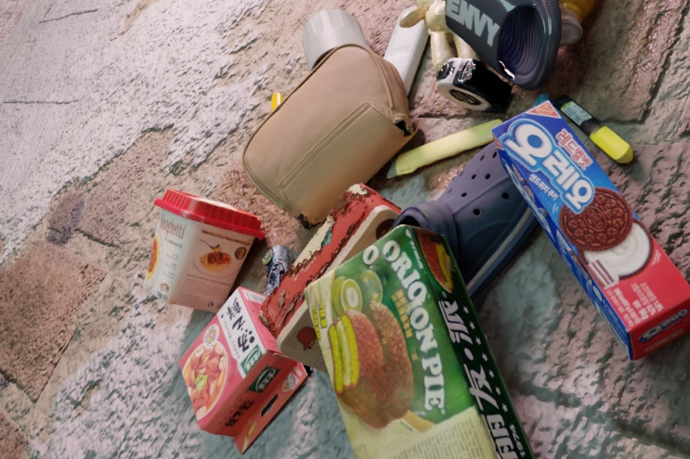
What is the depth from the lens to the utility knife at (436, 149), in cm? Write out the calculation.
Edge pixels: (390, 166), (500, 123)
Actual size parallel to the image plane ≈ 12.2 cm
Size in pixels = √((500 − 390)² + (166 − 123)²) = 118 px
Focal length ≈ 850 px
Depth = focal length × actual size / size in pixels = 850 × 12.2 / 118 = 87.9 cm
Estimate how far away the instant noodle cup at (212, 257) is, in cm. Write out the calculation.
Edge pixels: (154, 203), (265, 234)
Actual size parallel to the image plane ≈ 13.9 cm
Size in pixels = √((265 − 154)² + (234 − 203)²) = 115 px
Depth = focal length × actual size / size in pixels = 850 × 13.9 / 115 = 102.7 cm
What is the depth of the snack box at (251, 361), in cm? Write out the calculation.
Edge pixels: (239, 287), (242, 452)
Actual size parallel to the image plane ≈ 17.1 cm
Size in pixels = √((242 − 239)² + (452 − 287)²) = 165 px
Depth = focal length × actual size / size in pixels = 850 × 17.1 / 165 = 88.1 cm
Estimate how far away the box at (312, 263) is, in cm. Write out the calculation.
Edge pixels: (365, 185), (285, 356)
Actual size parallel to the image plane ≈ 18.4 cm
Size in pixels = √((365 − 285)² + (356 − 185)²) = 189 px
Depth = focal length × actual size / size in pixels = 850 × 18.4 / 189 = 82.8 cm
